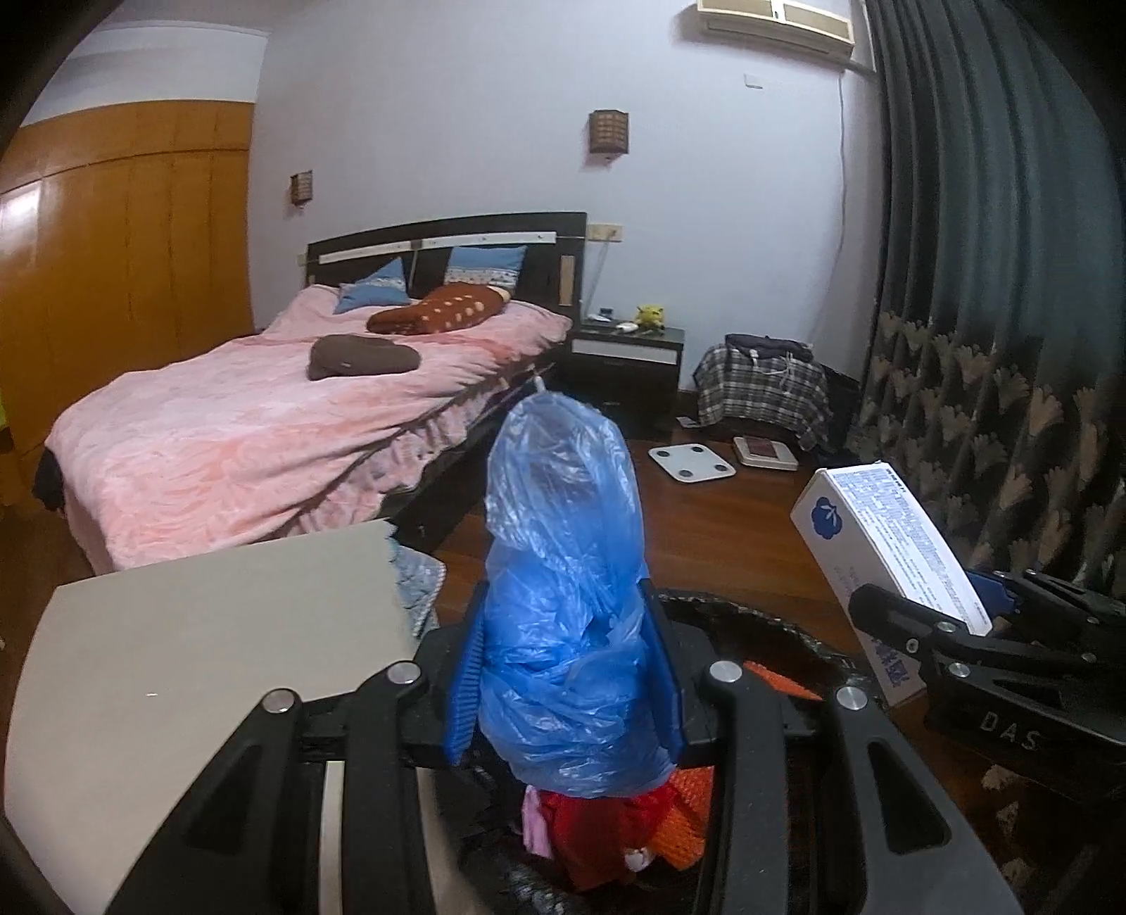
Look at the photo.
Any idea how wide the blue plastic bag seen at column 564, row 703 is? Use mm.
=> 40 mm
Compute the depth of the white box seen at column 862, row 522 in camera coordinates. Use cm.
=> 13.9 cm
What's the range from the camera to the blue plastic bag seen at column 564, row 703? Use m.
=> 0.092 m
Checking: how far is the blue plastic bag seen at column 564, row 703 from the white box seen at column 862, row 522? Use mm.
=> 131 mm
